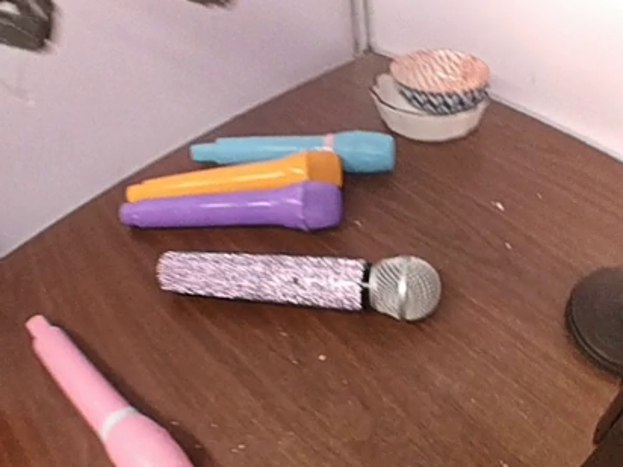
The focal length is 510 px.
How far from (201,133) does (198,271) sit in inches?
13.55

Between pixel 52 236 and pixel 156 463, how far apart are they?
355 mm

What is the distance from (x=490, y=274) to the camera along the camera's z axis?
42.7 cm

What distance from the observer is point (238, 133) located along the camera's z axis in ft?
2.109

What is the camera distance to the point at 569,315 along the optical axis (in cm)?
37.3

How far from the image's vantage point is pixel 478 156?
1.804 ft

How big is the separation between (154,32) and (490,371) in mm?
548

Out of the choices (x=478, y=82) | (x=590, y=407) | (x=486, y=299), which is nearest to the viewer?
(x=590, y=407)

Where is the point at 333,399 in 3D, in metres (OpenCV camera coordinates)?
(0.015, 0.122, 0.364)

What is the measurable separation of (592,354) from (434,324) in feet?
0.423

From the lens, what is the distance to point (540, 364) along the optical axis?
356 millimetres

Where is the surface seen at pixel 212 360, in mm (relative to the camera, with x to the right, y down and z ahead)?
(-81, 102, 402)

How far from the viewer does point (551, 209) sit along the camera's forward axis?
477 millimetres

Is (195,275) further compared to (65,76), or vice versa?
(65,76)

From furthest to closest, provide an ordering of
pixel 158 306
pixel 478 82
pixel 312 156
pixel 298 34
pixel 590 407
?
1. pixel 298 34
2. pixel 478 82
3. pixel 312 156
4. pixel 158 306
5. pixel 590 407

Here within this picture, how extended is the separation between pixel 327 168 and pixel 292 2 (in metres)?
0.342

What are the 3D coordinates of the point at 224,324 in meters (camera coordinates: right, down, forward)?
(-0.074, 0.076, 0.428)

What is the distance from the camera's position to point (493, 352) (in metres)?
0.371

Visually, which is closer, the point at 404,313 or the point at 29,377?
the point at 404,313

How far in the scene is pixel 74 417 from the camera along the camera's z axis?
0.377 meters

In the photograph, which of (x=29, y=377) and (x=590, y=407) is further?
(x=29, y=377)

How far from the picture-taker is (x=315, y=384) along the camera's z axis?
37.5 centimetres
